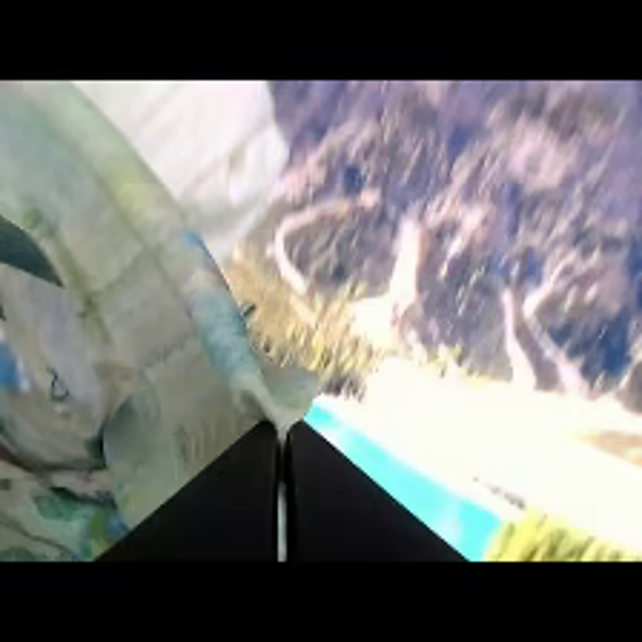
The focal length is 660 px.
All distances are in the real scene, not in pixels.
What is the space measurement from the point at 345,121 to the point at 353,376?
251mm

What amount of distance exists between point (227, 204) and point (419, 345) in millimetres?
211

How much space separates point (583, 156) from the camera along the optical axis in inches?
23.14

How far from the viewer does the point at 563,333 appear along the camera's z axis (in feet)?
1.780

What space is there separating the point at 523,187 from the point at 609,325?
0.144m

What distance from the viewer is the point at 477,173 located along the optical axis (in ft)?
1.958

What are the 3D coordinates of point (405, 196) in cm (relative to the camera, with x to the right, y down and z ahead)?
(11.5, -14.3, 59.8)

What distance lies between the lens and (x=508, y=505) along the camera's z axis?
19.70 inches

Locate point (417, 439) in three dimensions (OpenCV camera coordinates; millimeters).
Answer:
(110, 68, 524)

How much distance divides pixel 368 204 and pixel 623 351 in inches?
9.70

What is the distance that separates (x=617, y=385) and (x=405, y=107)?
1.025 feet

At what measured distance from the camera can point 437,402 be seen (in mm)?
533

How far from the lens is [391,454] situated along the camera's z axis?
522mm

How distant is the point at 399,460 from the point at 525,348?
14.1 centimetres

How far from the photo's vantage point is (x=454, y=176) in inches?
23.55

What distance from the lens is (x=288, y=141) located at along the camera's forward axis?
622mm

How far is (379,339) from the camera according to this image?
0.557 meters

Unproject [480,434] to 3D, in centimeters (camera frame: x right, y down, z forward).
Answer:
(15.9, 6.3, 52.1)
